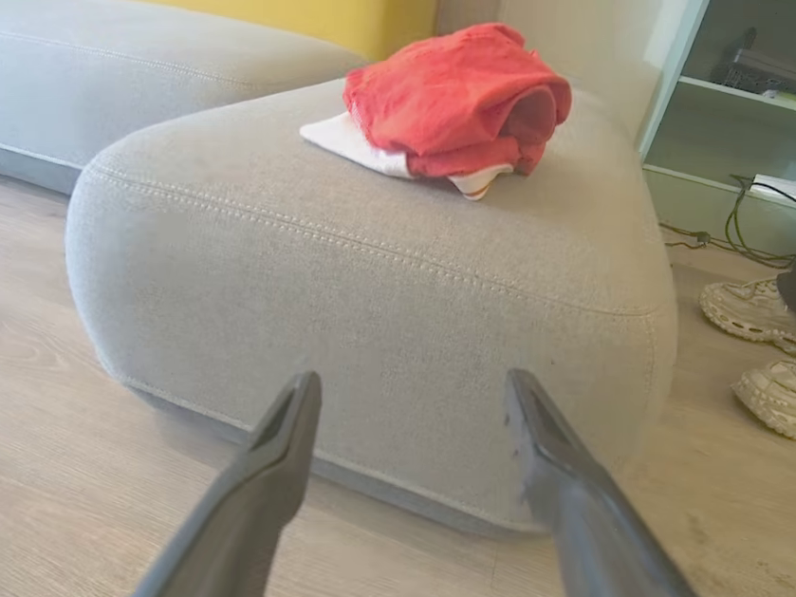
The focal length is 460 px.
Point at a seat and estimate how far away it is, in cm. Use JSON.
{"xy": [393, 274], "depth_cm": 34.7}
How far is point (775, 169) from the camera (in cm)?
138.1
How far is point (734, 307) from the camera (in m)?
1.004
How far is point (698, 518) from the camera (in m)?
0.613
